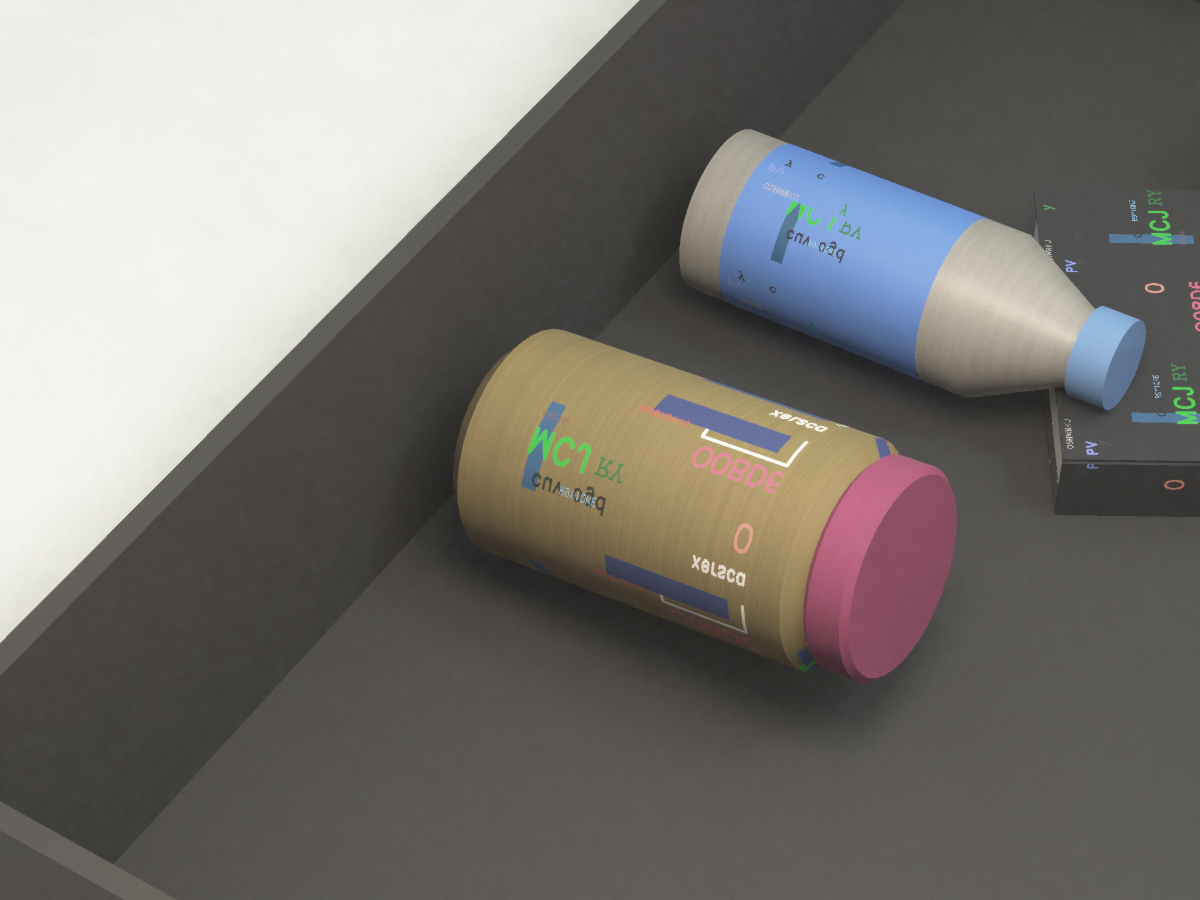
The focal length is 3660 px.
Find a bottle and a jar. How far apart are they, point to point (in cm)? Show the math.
Bottle: pixel (898, 277), depth ~ 114.8 cm
Jar: pixel (705, 505), depth ~ 104.9 cm
Offset across the image ~ 9.4 cm
Depth offset = 114.8 - 104.9 = 9.9 cm
Total distance = sqrt(offset across the image**2 + depth offset**2) = sqrt(9.4**2 + 9.9**2) = 13.7 cm
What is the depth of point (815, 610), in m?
1.037
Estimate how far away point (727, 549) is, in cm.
104.5
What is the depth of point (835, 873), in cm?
105.9
